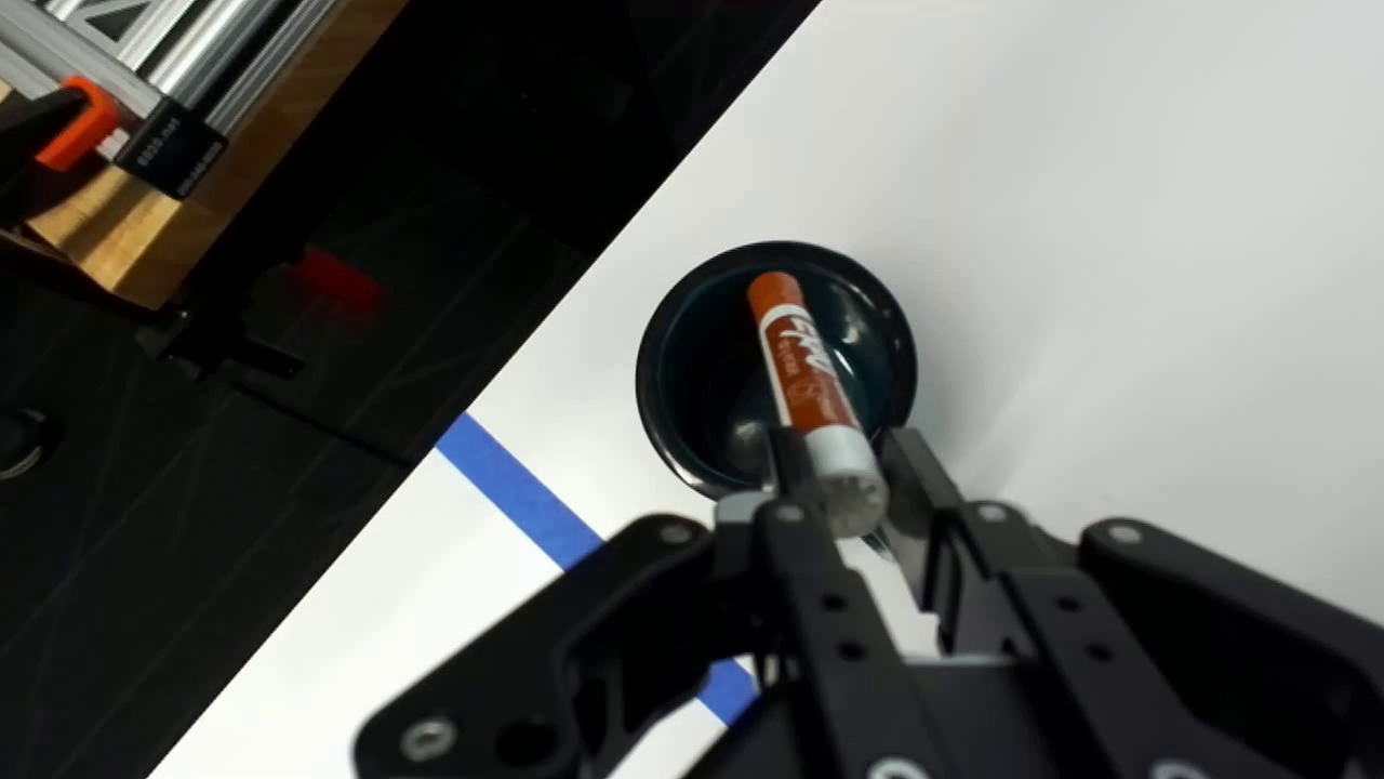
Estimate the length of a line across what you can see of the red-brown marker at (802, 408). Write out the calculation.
Actual span ≈ 1.7 cm
Opposite edges: (779, 419), (843, 390)
Apparent span = √((843 − 779)² + (419 − 390)²) = 70 px
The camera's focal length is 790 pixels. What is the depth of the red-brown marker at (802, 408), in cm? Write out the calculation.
Depth = focal length × actual span ÷ apparent span = 790 × 1.7 ÷ 70 = 19.2 cm
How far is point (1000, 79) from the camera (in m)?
0.40
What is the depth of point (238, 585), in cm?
133.5
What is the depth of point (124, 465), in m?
1.41
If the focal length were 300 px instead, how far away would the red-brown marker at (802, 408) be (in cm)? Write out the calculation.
Depth = focal length × actual span ÷ apparent span = 300 × 1.7 ÷ 70 = 7.3 cm
